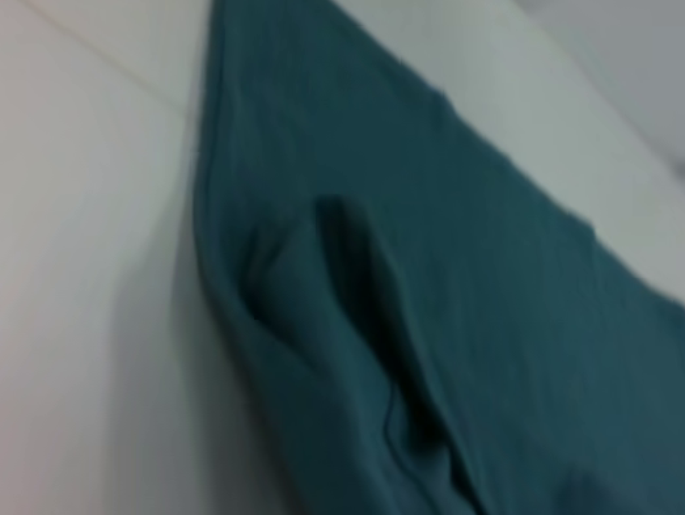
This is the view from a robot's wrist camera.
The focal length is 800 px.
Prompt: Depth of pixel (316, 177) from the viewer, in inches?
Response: Approx. 14.7 in

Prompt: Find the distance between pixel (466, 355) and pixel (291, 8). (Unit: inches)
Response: Approx. 8.4 in

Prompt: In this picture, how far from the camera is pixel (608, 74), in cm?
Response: Approx. 102.6 cm

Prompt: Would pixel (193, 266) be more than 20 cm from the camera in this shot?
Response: Yes

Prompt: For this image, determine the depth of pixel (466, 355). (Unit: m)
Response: Approx. 0.398 m

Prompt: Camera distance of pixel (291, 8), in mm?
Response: Approx. 445 mm

